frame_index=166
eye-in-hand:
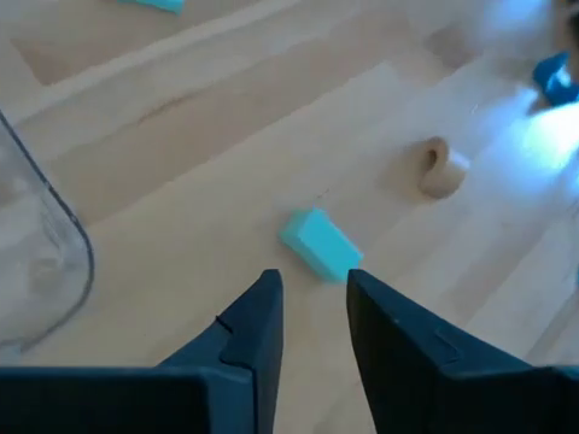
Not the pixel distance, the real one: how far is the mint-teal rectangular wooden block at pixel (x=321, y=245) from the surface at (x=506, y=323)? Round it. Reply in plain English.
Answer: In the real scene, the mint-teal rectangular wooden block at pixel (x=321, y=245) and the surface at (x=506, y=323) are separated by 11 inches, point to point.
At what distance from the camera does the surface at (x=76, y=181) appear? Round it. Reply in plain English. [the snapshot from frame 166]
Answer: The camera is separated from the surface at (x=76, y=181) by 10 inches.
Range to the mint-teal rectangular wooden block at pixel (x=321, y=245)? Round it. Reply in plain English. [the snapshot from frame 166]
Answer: The photo places the mint-teal rectangular wooden block at pixel (x=321, y=245) at a depth of 12 inches.
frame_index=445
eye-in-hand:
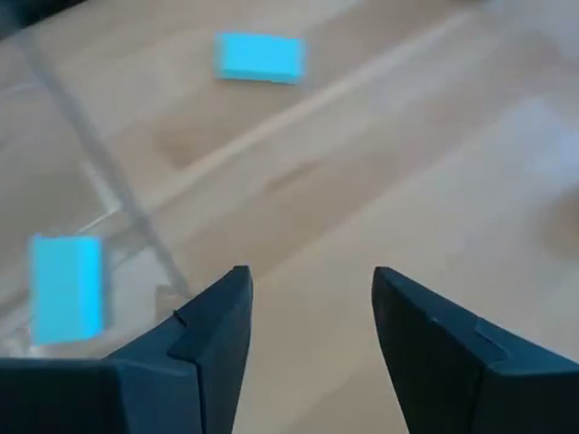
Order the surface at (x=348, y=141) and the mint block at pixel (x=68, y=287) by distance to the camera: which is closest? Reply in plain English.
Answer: Between the surface at (x=348, y=141) and the mint block at pixel (x=68, y=287), the one closer to the camera is the mint block at pixel (x=68, y=287).
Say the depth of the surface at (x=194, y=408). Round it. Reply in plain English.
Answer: The surface at (x=194, y=408) lies at roughly 2 inches from the camera.
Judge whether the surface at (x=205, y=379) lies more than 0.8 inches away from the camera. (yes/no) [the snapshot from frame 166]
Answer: yes
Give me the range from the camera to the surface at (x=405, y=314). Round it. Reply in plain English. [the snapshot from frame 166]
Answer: The surface at (x=405, y=314) sits 3 inches from the camera.
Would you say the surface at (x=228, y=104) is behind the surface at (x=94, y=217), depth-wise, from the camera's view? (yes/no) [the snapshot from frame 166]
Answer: yes
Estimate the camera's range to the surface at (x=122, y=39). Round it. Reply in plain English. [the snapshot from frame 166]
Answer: Along the camera's viewing axis, the surface at (x=122, y=39) is 11 inches out.
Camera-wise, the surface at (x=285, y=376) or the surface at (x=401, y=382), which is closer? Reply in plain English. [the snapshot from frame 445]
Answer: In the comparison between the surface at (x=285, y=376) and the surface at (x=401, y=382), the closer to the camera is the surface at (x=401, y=382).
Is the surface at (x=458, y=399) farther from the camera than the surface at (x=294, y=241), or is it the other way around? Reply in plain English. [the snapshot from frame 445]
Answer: Out of the surface at (x=458, y=399) and the surface at (x=294, y=241), the one further from the camera is the surface at (x=294, y=241).
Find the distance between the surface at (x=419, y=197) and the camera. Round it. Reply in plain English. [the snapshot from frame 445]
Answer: The z-distance from the camera to the surface at (x=419, y=197) is 12 inches.
